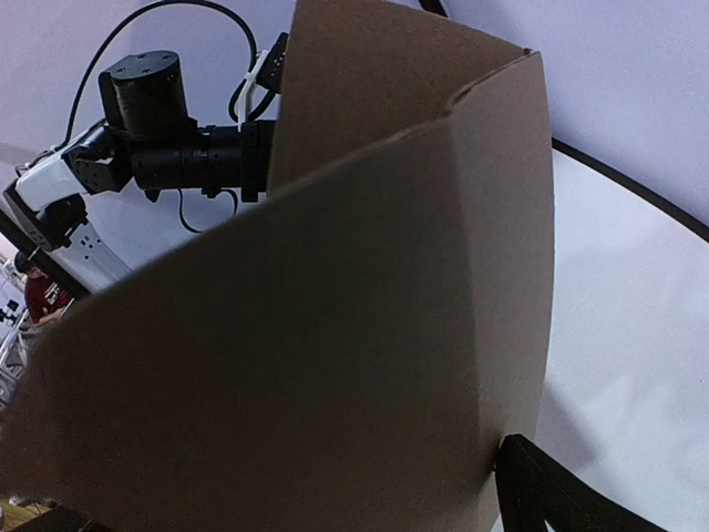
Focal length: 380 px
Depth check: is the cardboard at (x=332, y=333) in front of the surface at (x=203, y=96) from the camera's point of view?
Yes
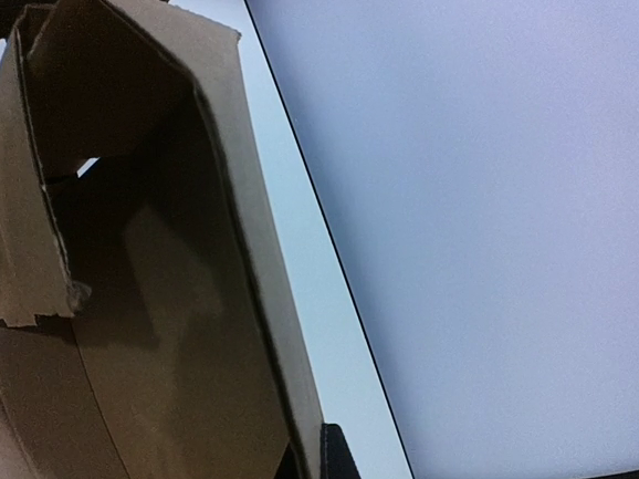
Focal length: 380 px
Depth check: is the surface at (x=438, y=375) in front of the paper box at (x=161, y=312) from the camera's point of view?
No
